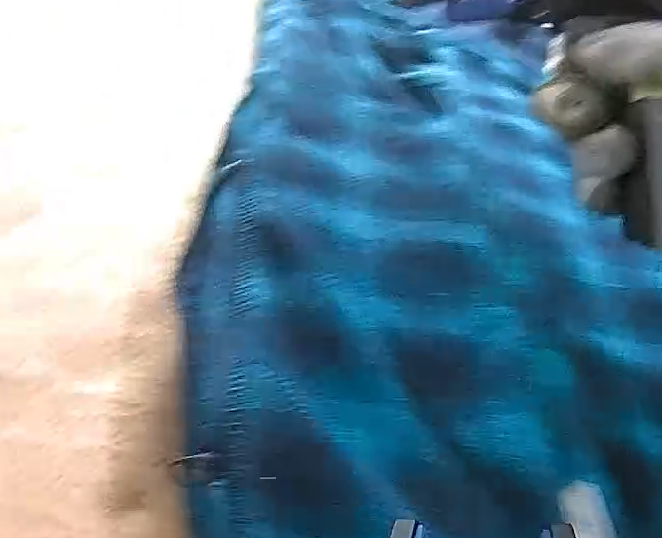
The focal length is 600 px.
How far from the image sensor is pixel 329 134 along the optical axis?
0.315m

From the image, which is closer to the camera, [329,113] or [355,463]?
[355,463]

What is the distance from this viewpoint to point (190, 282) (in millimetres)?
245

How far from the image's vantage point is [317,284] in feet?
0.768

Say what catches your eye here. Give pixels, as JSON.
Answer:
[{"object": "white label", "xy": [592, 529]}]

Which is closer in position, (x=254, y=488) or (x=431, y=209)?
(x=254, y=488)

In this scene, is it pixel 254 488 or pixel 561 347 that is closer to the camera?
pixel 254 488

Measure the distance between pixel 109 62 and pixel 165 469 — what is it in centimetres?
31.3

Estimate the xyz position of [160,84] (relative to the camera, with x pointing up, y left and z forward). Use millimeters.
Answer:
(126, 118, 383)

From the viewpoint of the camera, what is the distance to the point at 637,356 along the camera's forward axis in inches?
10.19

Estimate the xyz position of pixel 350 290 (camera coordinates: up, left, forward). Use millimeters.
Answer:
(-8, -8, 236)

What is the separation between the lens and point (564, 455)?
20.2 centimetres

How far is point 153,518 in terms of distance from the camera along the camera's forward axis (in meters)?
0.185

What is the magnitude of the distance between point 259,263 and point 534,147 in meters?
0.220

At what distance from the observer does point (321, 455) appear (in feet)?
0.584

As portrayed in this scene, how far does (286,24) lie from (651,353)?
1.087 feet

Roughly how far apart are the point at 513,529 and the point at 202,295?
0.144m

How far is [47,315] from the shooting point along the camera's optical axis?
23.5cm
